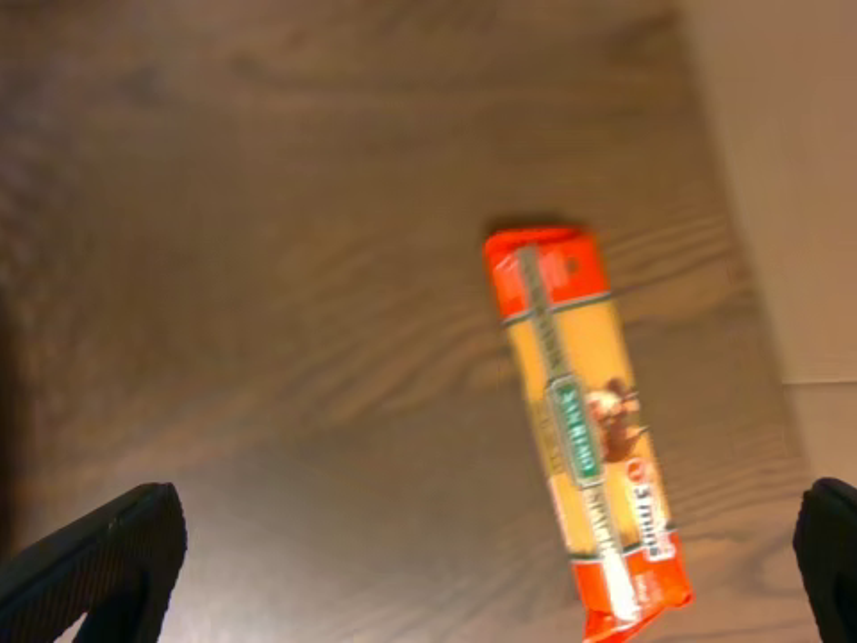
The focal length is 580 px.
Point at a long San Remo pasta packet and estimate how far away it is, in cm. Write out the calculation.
Position in the image: (545, 268)
Opposite edges: (539, 442), (639, 416)
Apparent size = √((639 - 539)² + (442 - 416)²) = 103 px
Physical size ≈ 7.8 cm
Depth = focal length · physical size / apparent size = 580 · 7.8 / 103 = 43.9 cm
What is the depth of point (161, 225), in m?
0.410
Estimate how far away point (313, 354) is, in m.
0.423
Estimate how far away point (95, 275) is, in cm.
39.7
